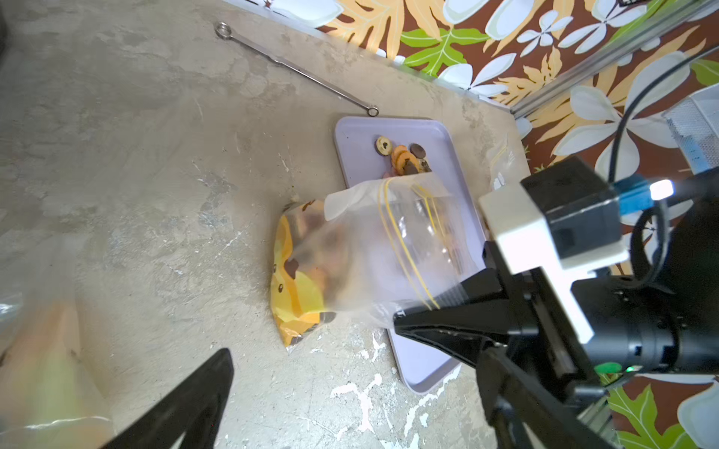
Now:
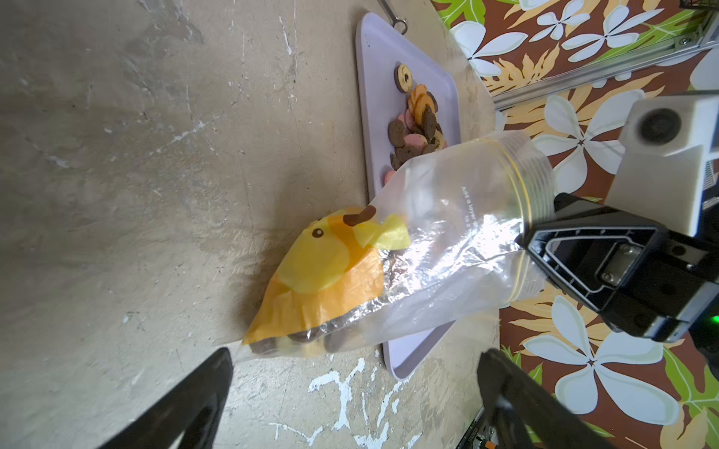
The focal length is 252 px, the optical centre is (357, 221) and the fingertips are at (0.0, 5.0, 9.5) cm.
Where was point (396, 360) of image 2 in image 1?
[413, 378]
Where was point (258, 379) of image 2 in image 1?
[290, 385]
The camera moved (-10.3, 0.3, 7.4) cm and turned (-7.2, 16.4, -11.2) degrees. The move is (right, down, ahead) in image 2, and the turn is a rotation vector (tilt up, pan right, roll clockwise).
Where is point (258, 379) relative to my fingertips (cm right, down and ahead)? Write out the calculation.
Same point in image 1: (290, 385)
Lens distortion: small
With the camera's turn undone = (290, 385) rotated by (7.2, -16.4, 11.2) degrees = (181, 339)
Disparity in x = 181 - 258 = -77 px
Pixels from centre = 181 - 357 = -176 px
Depth = (focal length * move right - pixels from centre * move ahead) / disparity = (252 * (-10.3) - (-176) * 7.4) / (-77) = (-2595.6 - (-1302.4)) / (-77) = -1293.2 / (-77) = 16.8 cm
Right of the camera ~ -6.6 cm
Down from the camera ~ 9.8 cm
From the fingertips = (right, down, depth) - fingertips = (-6.6, 9.8, 16.8) - (0.0, 5.0, 9.5) = (-6.6, 4.8, 7.3) cm
Between the fingers? no
